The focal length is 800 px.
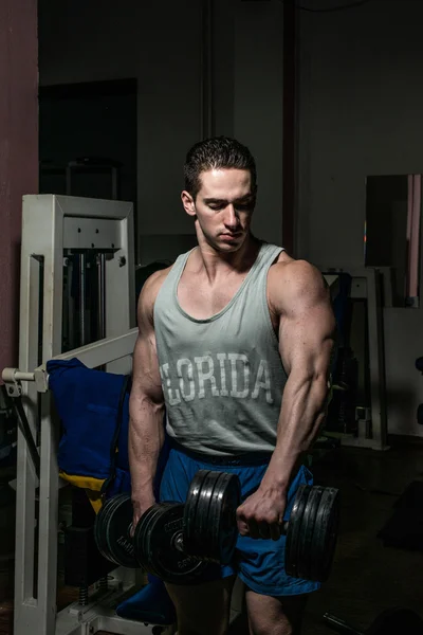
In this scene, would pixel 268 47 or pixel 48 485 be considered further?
pixel 268 47

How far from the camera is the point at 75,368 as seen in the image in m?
2.08

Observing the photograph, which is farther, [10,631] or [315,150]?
[315,150]

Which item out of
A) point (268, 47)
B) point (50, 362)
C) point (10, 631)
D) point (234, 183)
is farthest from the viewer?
point (268, 47)

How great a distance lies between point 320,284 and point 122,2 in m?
4.28

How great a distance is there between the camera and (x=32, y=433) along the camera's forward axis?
91.7 inches

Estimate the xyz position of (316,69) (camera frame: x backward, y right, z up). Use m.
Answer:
(-5.14, 0.67, 1.58)

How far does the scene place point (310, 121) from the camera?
17.0ft

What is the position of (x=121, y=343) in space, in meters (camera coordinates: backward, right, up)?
(-2.39, -0.27, -0.08)

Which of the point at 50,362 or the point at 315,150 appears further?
the point at 315,150

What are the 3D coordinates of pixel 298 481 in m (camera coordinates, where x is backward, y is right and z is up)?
(-1.84, 0.20, -0.37)

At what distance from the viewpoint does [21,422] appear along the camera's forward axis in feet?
7.57

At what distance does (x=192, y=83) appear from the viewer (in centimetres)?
527

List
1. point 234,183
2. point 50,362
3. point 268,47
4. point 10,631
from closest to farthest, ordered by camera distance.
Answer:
point 234,183 → point 50,362 → point 10,631 → point 268,47

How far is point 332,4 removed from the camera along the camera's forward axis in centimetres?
504

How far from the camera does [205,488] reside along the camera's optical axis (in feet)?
5.49

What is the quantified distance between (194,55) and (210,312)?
3.82 m

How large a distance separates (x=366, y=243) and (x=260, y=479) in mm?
3396

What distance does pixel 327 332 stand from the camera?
1.73 m

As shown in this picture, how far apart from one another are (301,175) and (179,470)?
3.58 m

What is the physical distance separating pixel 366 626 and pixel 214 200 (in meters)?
1.60

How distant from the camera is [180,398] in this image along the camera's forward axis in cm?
188

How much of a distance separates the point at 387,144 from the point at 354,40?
0.68 meters
